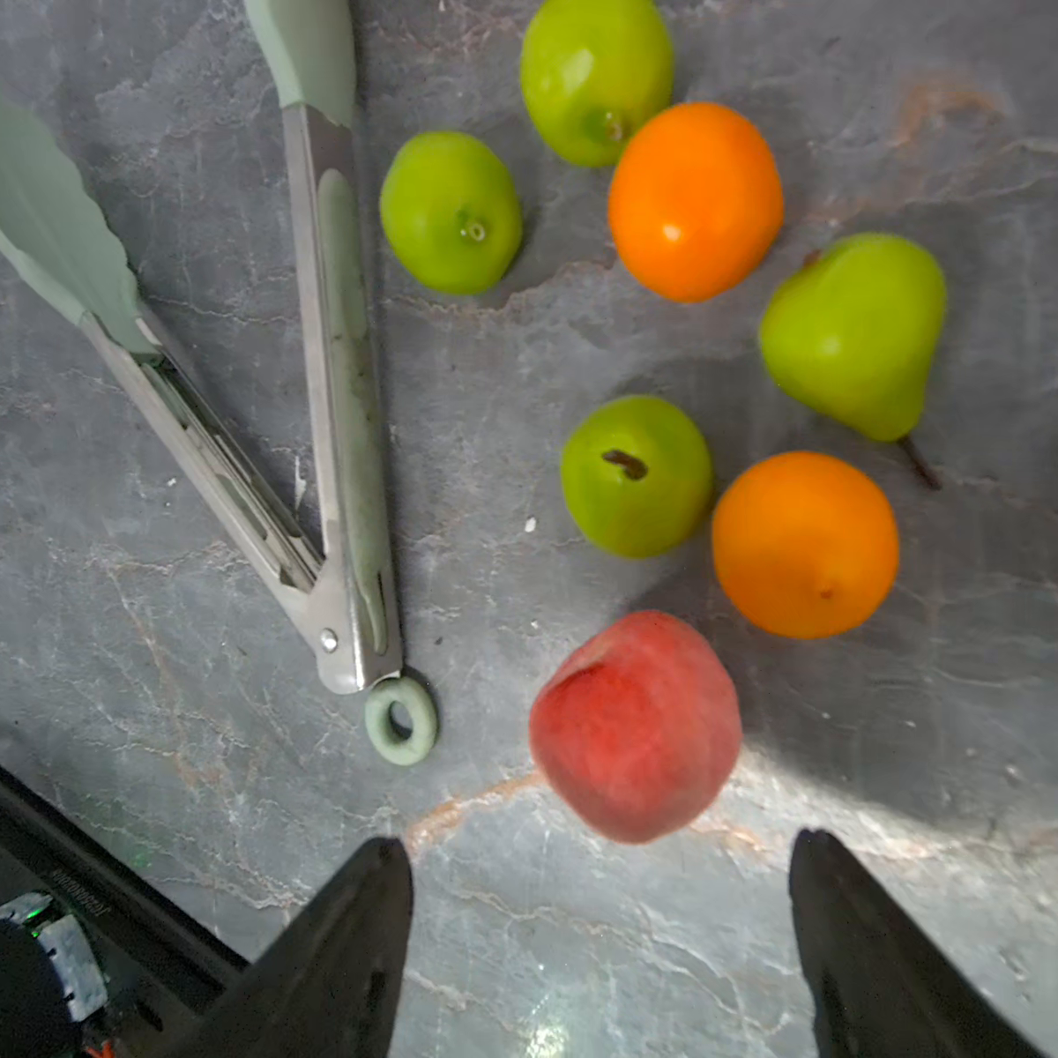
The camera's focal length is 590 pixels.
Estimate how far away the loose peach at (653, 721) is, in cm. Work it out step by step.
Physical size ≈ 4.0 cm
Edges: (559, 795), (723, 667)
Size in the image = √((723 - 559)² + (795 - 667)²) = 208 px
Distance from the camera = focal length · physical size / size in the image = 590 · 4.0 / 208 = 11.3 cm
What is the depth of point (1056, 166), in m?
0.107
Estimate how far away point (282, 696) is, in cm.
19.3
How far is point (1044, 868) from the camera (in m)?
0.117
